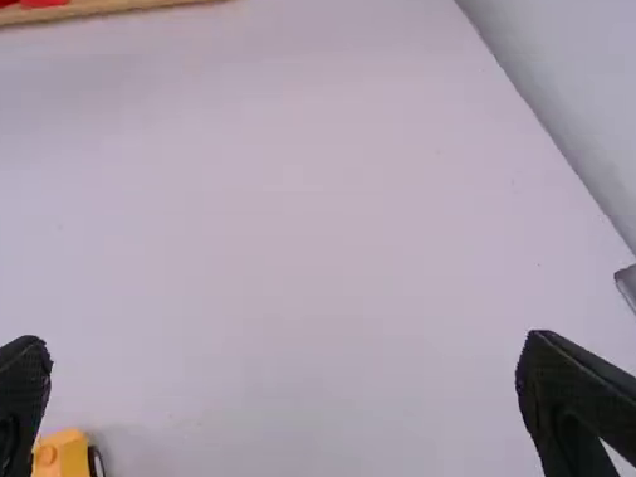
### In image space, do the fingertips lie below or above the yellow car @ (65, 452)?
The fingertips appear above the yellow car @ (65, 452) in the photo.

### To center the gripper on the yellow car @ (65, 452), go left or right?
To grasp the yellow car @ (65, 452), the jaws have to slide left.

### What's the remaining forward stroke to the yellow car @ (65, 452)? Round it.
The remaining forward travel before the fingers are even with the yellow car @ (65, 452) is 8 cm.

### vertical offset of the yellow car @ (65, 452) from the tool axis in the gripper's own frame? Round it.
The gripper's vertical error to the yellow car @ (65, 452), expressed in its own frame, is 14 cm down.

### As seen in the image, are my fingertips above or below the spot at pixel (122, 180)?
In the image, the fingertips are below the spot at pixel (122, 180).

